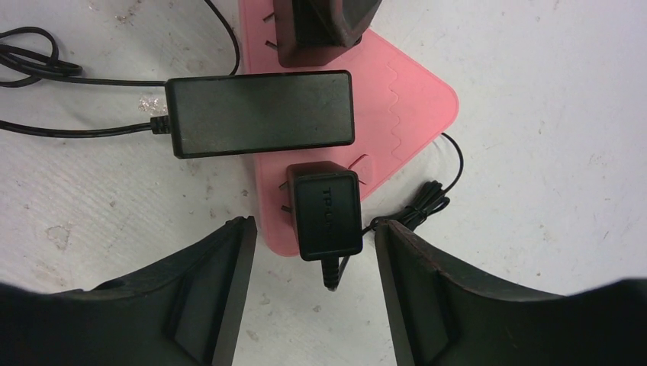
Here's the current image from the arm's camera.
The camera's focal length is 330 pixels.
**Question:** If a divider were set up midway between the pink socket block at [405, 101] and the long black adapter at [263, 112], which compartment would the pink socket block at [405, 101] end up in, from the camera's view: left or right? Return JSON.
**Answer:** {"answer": "right"}

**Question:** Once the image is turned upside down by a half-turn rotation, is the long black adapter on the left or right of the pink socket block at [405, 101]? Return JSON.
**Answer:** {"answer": "right"}

